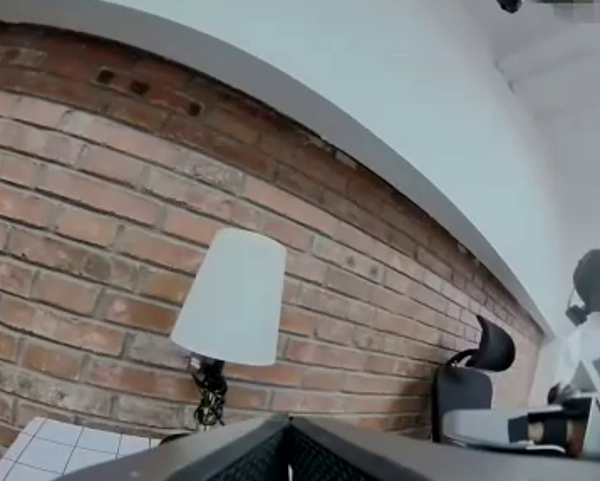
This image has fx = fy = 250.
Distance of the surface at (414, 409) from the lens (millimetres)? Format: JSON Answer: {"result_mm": 696}
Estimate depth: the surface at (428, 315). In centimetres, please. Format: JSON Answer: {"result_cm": 76.2}
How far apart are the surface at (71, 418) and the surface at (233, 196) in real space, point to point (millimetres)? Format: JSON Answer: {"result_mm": 511}
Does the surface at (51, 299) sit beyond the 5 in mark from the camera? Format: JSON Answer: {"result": true}
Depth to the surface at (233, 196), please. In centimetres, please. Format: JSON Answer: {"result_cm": 48.9}
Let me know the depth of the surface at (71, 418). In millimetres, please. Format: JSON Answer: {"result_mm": 263}
